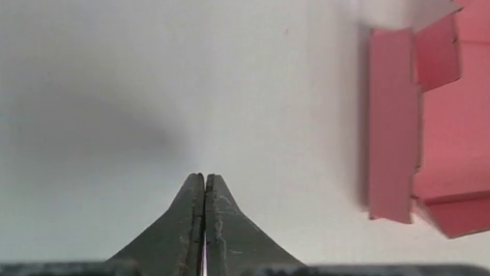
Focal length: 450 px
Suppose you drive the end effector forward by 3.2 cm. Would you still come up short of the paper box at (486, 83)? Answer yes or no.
Yes
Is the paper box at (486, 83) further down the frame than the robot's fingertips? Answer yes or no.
No.
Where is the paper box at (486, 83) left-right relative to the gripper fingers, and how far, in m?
Approximately 0.136 m right.
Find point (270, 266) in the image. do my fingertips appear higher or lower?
In the image, the fingertips appear higher than point (270, 266).
